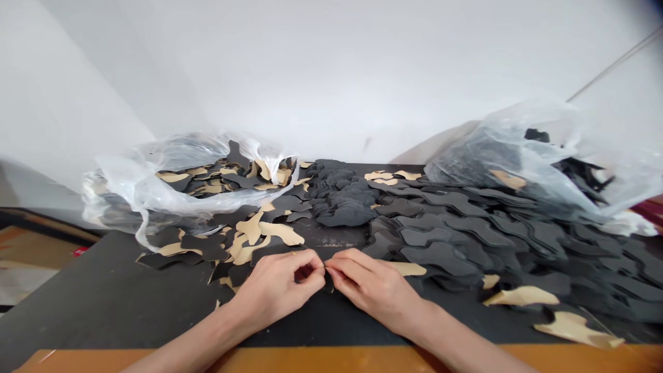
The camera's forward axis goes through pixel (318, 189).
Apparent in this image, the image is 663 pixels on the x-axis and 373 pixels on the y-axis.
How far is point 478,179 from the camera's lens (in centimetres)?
38.4

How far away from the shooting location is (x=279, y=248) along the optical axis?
11.46 inches

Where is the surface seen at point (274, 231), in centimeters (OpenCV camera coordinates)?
(-8.4, 10.7, 31.4)

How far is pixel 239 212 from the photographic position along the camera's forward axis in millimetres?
343

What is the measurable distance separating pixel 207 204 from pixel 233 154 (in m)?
0.185

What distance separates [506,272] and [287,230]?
0.347 metres

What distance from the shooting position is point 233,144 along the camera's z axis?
0.389 m

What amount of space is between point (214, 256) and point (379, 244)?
10.90 inches

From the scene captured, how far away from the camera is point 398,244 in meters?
0.275

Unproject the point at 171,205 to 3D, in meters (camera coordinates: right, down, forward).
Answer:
(-0.225, 0.031, 0.250)

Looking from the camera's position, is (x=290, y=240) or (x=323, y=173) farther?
(x=323, y=173)

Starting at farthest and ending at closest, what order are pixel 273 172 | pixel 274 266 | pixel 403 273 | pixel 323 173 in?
pixel 323 173 > pixel 273 172 > pixel 403 273 > pixel 274 266

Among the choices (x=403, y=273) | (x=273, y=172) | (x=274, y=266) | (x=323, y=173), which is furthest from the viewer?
(x=323, y=173)

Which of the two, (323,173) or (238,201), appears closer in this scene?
(238,201)

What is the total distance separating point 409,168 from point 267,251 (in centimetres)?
56.8

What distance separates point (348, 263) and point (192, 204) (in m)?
0.267

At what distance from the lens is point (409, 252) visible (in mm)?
252

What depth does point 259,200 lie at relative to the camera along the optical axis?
37.8 centimetres

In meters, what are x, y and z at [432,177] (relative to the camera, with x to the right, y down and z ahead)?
(0.353, -0.049, 0.500)

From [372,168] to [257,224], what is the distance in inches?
17.14

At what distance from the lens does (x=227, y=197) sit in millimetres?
325

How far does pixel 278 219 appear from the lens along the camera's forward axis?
1.168ft

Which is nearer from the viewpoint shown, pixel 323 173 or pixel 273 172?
pixel 273 172
